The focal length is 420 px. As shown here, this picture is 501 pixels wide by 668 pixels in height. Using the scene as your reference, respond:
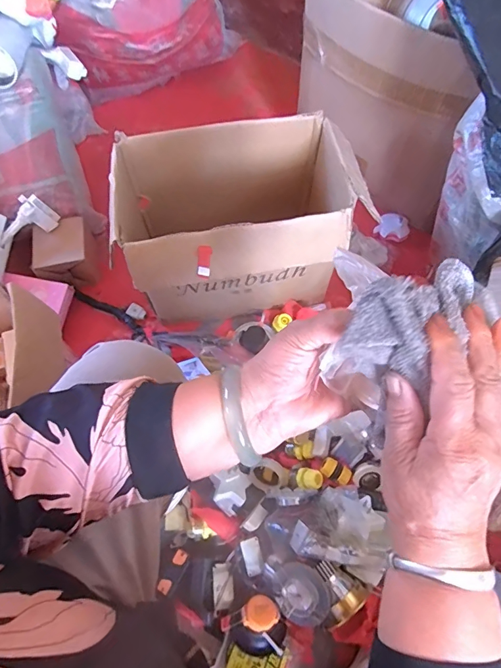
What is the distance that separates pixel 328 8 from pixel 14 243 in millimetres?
741

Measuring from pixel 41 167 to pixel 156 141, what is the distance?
308 mm

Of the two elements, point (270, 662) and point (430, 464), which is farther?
point (270, 662)

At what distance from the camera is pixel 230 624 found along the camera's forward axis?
669 millimetres

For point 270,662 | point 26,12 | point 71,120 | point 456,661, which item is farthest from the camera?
point 71,120

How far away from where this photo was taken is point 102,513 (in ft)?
1.038

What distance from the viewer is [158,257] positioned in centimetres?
64.5

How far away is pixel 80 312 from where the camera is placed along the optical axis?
35.18 inches

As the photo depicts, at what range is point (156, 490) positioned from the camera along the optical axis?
0.311m

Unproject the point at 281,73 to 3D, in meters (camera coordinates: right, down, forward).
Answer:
(0.094, -0.800, 1.303)

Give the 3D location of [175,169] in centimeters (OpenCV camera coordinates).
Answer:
(-13.4, -29.6, 76.4)

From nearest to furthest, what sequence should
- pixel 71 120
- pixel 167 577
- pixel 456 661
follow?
pixel 456 661, pixel 167 577, pixel 71 120

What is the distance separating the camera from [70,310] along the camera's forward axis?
882 millimetres

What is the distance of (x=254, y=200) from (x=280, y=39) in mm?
675

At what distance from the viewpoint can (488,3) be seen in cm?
50.4

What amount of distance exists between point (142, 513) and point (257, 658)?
1.352 ft

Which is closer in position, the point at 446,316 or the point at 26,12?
the point at 446,316

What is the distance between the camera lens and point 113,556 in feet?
1.283

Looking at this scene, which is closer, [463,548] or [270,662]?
[463,548]

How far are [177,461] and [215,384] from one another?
6.1 centimetres

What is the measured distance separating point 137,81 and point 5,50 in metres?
0.338

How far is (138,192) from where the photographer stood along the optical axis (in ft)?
2.567

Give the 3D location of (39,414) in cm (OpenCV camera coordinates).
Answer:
(-15.1, 5.8, 30.4)
